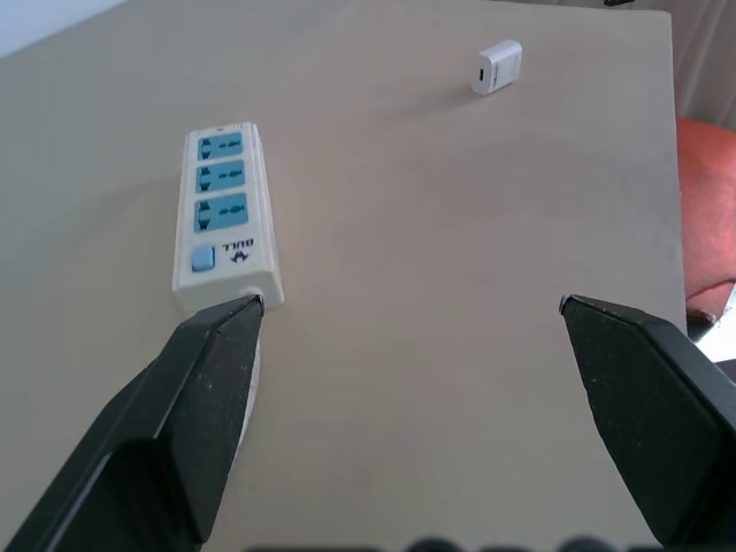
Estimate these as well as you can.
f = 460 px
does the camera sit more than 60 cm from the charger at pixel (497, 66)
(Y/N)
Answer:
N
Which is the far one, point (199, 353) or point (396, 154)?
Answer:
point (396, 154)
Depth reading at point (708, 472)? Round it.
Answer:
6 cm
Give me the depth of point (217, 258). Round it.
Answer:
25 cm
Camera-wise, point (682, 437) or point (483, 125), which is closer?
Answer:
point (682, 437)
